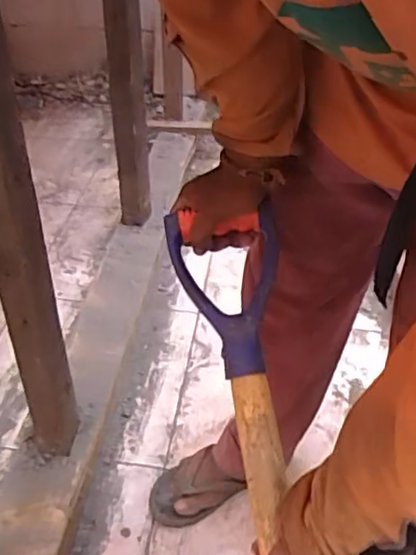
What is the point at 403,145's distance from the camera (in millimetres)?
502

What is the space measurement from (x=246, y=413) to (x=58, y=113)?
185.0 cm

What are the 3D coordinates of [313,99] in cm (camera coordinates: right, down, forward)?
(9.4, -15.8, 54.6)

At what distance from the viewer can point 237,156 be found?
0.552m

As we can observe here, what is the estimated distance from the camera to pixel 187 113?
1989 mm

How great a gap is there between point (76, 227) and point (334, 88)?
1186mm

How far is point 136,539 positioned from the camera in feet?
3.020

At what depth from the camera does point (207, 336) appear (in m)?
1.271

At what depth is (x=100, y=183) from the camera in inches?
70.39

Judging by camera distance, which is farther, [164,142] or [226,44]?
[164,142]

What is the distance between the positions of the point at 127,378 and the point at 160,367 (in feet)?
0.241

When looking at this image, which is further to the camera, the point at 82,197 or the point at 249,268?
the point at 82,197

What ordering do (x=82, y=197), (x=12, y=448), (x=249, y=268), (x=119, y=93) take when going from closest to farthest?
(x=249, y=268), (x=12, y=448), (x=119, y=93), (x=82, y=197)

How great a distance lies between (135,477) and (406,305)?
0.627 meters

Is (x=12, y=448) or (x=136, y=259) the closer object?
(x=12, y=448)

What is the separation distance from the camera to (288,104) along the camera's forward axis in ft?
1.760

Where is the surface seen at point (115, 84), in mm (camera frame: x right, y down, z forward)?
(-181, -376, 1185)

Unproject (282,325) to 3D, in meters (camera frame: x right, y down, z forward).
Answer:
(0.092, 0.061, 0.754)

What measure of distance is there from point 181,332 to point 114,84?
52.2 cm

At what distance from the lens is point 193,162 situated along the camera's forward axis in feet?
6.163

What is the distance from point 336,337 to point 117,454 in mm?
451

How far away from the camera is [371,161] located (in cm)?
52.5

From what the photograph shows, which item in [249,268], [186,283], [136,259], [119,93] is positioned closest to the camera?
[186,283]
